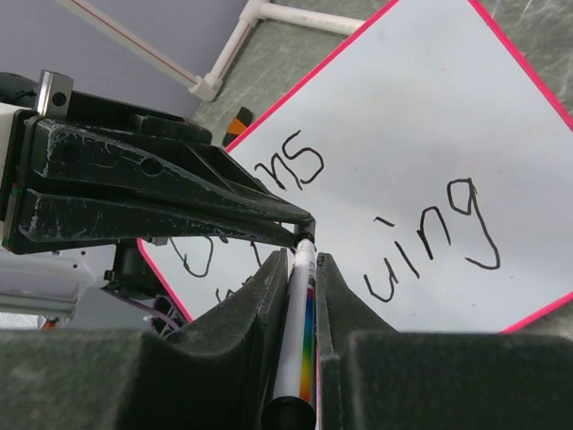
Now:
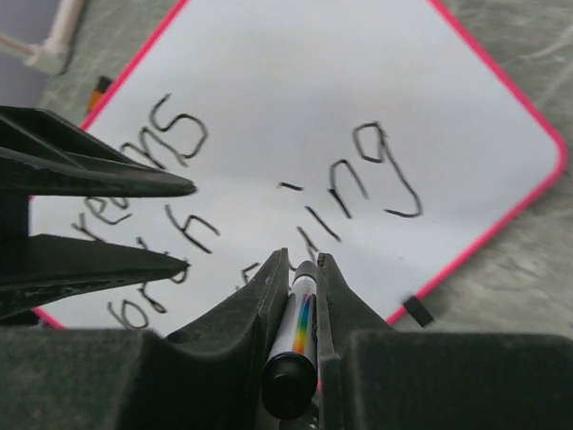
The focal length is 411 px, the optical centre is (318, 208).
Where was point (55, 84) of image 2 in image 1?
[205, 108]
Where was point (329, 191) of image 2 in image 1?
[418, 232]
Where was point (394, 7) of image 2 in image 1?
[501, 84]
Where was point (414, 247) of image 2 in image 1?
[488, 297]
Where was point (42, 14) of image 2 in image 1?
[209, 53]
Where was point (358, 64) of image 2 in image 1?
[461, 128]
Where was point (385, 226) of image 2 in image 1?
[463, 272]
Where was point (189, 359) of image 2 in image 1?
on the gripper
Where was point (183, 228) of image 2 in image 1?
hidden
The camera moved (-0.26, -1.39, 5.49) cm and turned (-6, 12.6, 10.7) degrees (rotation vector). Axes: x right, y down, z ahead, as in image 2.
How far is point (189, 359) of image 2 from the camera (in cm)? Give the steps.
Match in image 1: it moves with the camera, so can't triangulate
Estimated depth ≈ 4.3 cm
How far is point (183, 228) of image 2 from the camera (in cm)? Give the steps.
Match in image 1: hidden, so can't triangulate
Estimated depth ≈ 34.4 cm
